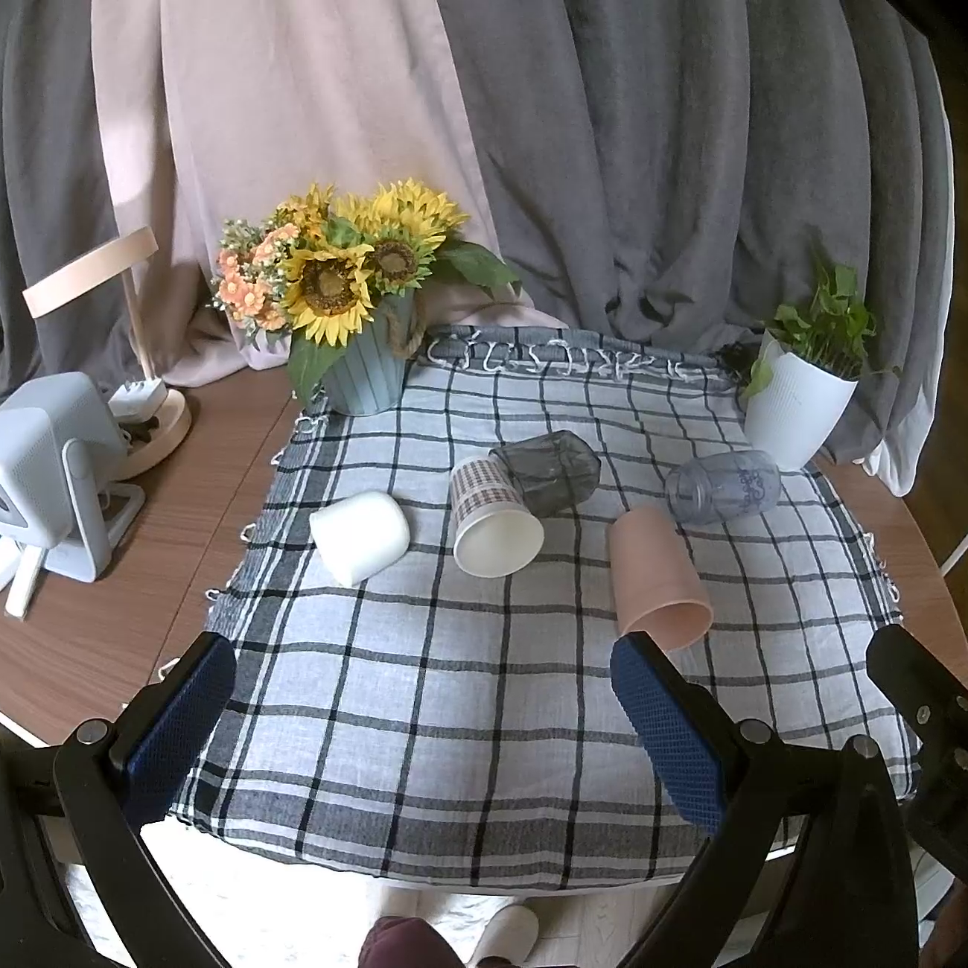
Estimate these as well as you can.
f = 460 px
### Reading the picture downward from its upper edge, which comes last, the lamp or the pink cup seen at (655, 584)?
the pink cup

### To shift a digital zoom from framing the pink cup seen at (655, 584) to framing the lamp, which horizontal direction must the view pan in the image, left or right?
left

### Suppose a bug flipped the camera feed horizontally. Would the projector then show up to the right or left of the pink cup seen at (655, 584)?
right

### Swinging the camera left or right would put the projector farther from the centre of view. Which is it?
right

### If the patterned paper cup seen at (491, 517) got shoved away from the lamp, would it move to the right from the camera's view?
yes

